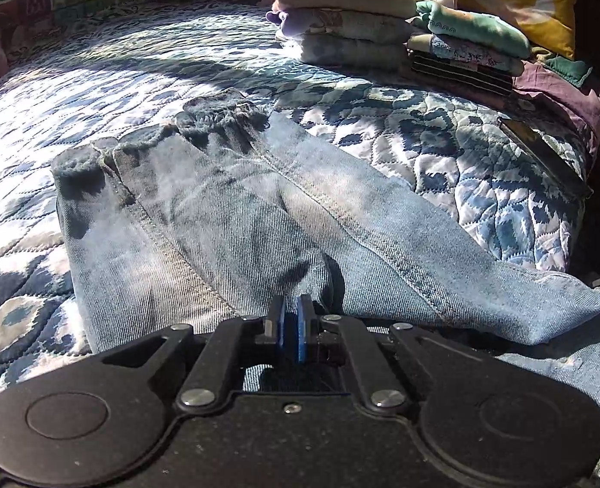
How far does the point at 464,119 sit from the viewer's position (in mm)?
362

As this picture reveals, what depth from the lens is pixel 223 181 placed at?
0.659ft

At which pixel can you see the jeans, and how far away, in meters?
(249, 218), 0.181 meters

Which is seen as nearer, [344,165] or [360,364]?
[360,364]

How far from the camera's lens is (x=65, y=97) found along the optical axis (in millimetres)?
371

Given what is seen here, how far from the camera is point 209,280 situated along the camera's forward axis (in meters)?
0.159

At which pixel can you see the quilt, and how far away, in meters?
[76, 93], 0.372 meters

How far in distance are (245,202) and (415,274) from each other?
0.346 ft

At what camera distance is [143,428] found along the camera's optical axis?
0.158ft

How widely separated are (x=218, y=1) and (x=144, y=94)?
132.7 cm

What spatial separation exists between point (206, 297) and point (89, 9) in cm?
174.6

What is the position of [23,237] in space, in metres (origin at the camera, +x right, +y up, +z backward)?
(-0.211, 0.002, -0.179)

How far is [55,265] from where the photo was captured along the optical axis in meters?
0.167

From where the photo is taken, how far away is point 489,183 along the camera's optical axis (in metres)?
0.270

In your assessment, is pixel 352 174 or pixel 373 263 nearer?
pixel 373 263

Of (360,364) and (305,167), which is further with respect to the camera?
(305,167)

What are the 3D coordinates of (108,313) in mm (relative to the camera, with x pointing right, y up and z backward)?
(-94, -35, -136)

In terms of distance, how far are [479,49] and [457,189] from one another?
31.6cm

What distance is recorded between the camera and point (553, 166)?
31.1 centimetres
